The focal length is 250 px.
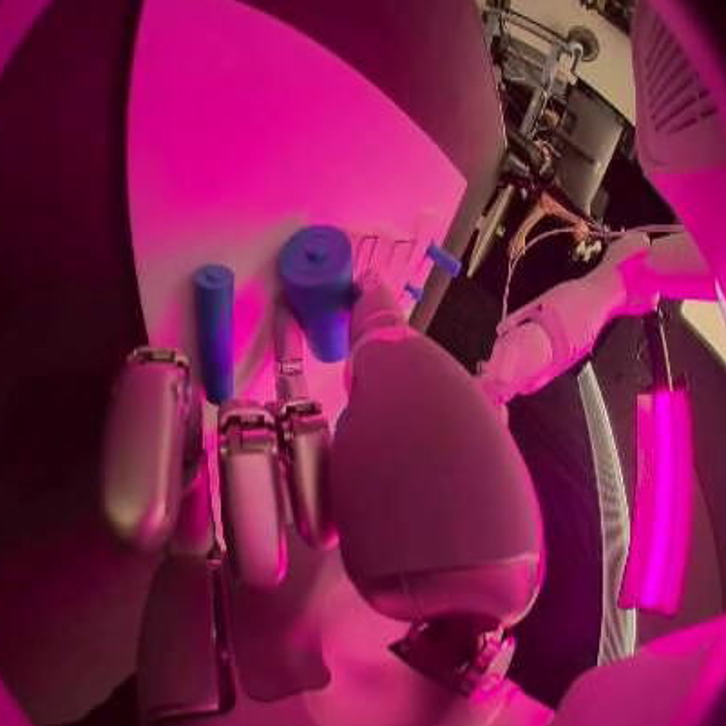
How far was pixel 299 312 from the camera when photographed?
0.387ft

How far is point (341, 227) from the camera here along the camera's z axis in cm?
13.5

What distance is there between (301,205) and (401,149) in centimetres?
8.9

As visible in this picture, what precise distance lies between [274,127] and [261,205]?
0.025 m

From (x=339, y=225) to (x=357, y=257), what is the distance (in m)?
0.020

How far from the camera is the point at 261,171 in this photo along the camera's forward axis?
0.249 ft

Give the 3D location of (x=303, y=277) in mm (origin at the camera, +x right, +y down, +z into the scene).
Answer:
(-27, -31, 105)

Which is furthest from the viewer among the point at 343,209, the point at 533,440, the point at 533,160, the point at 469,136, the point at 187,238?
the point at 533,440

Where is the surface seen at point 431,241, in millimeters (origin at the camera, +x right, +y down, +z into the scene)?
(84, -117, 276)

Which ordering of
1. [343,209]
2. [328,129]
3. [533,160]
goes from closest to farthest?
[328,129], [343,209], [533,160]

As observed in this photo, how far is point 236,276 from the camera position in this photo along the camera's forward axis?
9.2 cm

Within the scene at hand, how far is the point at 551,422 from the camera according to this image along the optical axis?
161.6cm

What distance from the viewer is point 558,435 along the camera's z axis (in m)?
1.564

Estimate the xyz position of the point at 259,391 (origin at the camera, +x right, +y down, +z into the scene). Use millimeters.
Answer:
(-66, 15, 147)

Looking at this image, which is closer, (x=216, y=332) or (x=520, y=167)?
(x=216, y=332)

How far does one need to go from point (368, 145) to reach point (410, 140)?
50 mm

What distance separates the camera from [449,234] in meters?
0.377

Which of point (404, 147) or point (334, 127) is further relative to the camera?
point (404, 147)

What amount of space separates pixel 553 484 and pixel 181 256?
1911mm

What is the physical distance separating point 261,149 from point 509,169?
0.713 meters

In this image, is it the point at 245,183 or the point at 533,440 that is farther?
the point at 533,440

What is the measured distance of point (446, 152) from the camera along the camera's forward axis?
201 mm

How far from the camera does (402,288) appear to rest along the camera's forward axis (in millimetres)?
270
